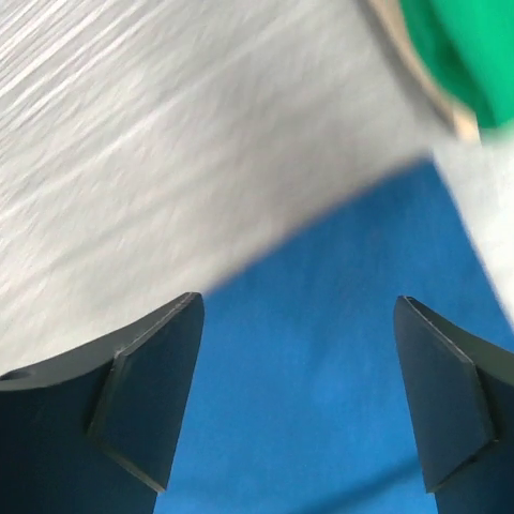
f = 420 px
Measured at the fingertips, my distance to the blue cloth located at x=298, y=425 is 9.8 centimeters.
